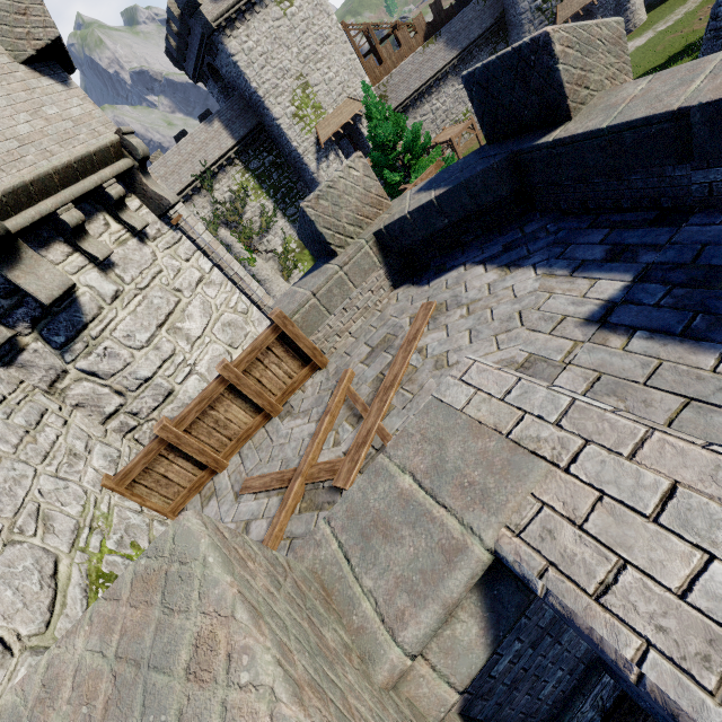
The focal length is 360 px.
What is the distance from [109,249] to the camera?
6004 millimetres

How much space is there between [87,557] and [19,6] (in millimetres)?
7721

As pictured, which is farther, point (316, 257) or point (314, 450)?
point (316, 257)

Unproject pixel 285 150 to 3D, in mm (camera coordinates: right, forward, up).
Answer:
(-6851, 32969, 19215)

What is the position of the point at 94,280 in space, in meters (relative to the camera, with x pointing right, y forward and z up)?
(-4.32, 5.84, 1.31)

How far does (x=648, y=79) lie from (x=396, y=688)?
19.4ft

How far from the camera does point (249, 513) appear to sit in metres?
4.64

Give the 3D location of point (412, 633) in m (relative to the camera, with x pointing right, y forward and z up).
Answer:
(0.25, 1.73, -1.30)

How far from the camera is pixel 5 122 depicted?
198 inches

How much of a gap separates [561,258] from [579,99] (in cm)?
186

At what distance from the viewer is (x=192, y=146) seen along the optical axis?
3019 centimetres

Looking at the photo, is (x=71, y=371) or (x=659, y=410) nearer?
(x=659, y=410)

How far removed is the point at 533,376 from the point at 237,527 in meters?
3.98

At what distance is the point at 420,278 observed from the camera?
6.15 meters

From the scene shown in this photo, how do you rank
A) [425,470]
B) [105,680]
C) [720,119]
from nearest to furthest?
1. [105,680]
2. [425,470]
3. [720,119]

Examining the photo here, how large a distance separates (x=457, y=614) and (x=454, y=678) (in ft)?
0.98

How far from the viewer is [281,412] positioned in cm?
590

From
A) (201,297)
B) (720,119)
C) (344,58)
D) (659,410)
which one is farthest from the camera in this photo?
(344,58)

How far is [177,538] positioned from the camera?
162cm

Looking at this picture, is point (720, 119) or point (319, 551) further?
point (720, 119)

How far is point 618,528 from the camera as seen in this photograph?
1.55 meters

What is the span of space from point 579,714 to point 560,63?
843 centimetres

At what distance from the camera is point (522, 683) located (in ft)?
8.05
